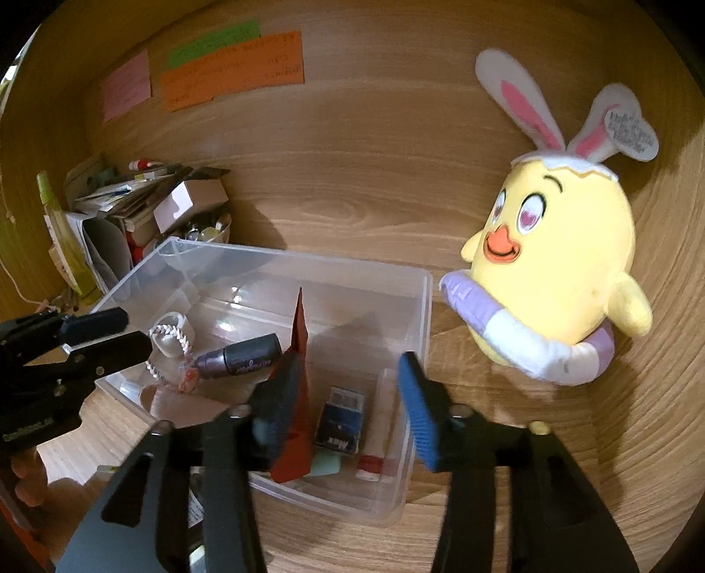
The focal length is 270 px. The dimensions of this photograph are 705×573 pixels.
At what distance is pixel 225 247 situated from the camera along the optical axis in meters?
0.22

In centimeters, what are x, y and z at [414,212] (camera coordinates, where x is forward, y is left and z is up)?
(28.3, -7.3, 8.7)

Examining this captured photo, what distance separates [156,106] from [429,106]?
360 millimetres

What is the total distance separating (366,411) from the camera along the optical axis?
0.19m

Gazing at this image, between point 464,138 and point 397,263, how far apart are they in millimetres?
168

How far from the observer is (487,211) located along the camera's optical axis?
25.7 cm

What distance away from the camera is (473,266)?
20.8 cm

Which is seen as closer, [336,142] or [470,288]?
[470,288]

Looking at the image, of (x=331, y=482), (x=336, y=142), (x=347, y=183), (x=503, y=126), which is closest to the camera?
(x=331, y=482)

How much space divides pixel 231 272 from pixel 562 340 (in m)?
0.27

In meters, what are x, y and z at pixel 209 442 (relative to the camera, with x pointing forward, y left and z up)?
(0.062, 0.039, -0.042)

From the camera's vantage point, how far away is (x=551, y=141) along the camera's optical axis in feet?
0.50

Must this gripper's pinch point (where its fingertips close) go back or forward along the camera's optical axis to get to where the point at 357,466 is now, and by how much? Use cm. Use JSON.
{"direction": "forward", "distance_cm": 2.2}

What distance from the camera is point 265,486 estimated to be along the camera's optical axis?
86mm

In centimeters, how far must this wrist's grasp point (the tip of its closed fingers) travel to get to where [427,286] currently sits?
8.5

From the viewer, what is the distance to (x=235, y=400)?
190 mm

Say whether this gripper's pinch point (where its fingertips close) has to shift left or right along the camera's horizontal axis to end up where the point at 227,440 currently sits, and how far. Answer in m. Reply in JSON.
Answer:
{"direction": "left", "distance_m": 0.035}

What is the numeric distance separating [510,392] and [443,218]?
7.50 inches

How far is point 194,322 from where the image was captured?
0.25 m

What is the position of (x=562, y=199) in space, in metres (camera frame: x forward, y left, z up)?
(0.124, -0.135, 0.058)

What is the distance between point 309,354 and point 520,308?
0.17 m

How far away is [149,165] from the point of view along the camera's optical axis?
0.941 ft

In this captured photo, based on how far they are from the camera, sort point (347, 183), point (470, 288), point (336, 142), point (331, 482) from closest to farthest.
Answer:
point (331, 482) < point (470, 288) < point (336, 142) < point (347, 183)

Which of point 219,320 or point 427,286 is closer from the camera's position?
point 427,286

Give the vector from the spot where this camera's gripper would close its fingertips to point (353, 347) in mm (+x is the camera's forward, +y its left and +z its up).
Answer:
(104, -4, -11)

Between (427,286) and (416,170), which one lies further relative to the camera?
(416,170)

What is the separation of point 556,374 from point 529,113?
20.4 centimetres
